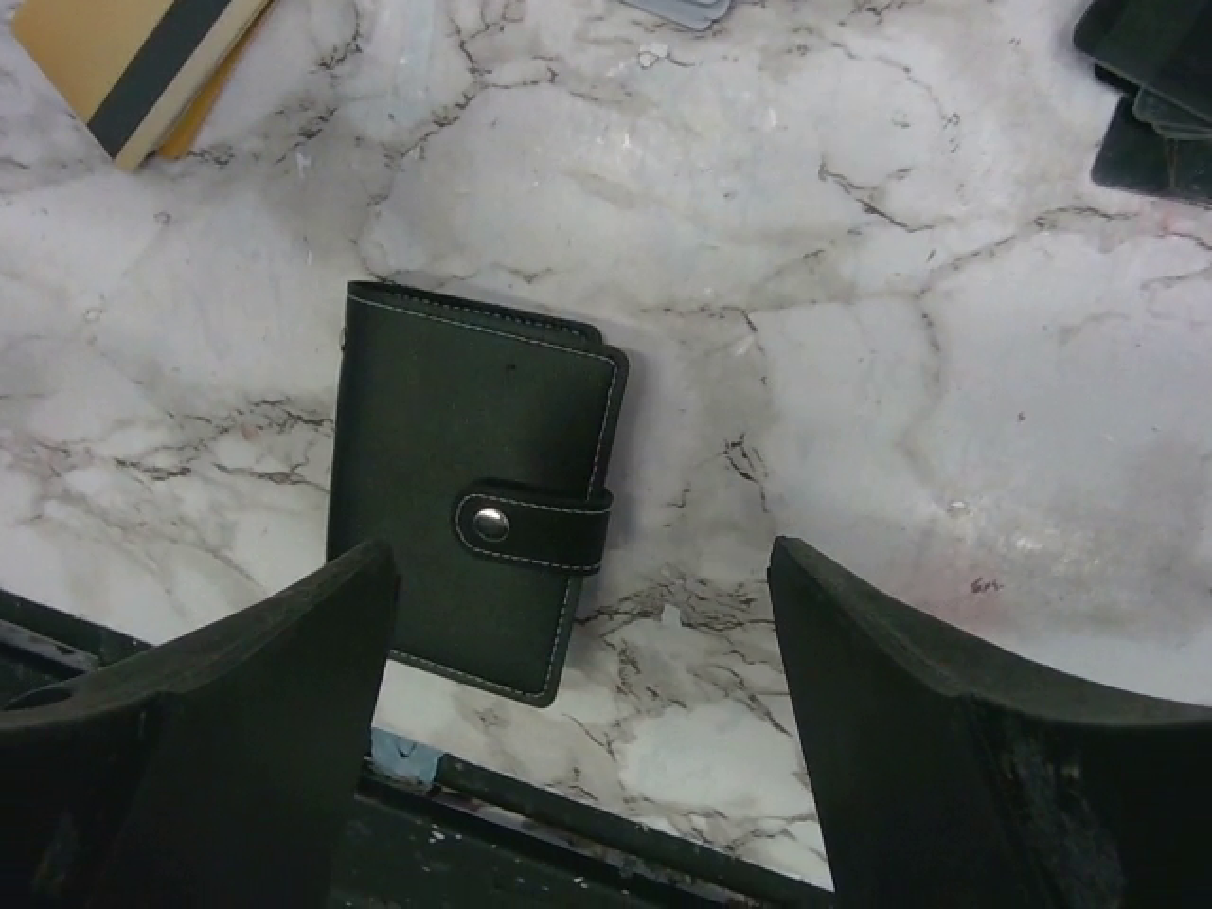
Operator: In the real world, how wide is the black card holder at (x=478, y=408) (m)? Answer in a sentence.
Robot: My estimate is 0.08 meters.
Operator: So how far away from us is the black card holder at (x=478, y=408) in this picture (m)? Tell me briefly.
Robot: Around 0.19 meters.
